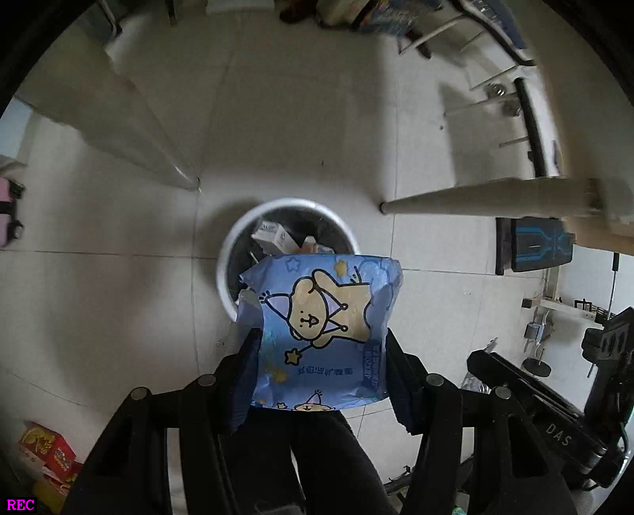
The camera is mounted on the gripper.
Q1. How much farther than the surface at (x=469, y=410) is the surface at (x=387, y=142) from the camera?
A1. 24.9in

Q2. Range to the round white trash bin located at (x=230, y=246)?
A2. 14.4in

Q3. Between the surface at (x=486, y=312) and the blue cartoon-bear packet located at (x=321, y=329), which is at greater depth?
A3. the surface at (x=486, y=312)

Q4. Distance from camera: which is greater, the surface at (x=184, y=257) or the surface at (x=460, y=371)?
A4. the surface at (x=460, y=371)

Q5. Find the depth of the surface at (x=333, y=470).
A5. 12.6in

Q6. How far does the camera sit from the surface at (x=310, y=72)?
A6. 22.8in

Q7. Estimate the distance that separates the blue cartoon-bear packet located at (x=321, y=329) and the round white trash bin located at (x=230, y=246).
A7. 12.3in

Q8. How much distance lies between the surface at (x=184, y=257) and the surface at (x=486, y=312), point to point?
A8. 52.0in

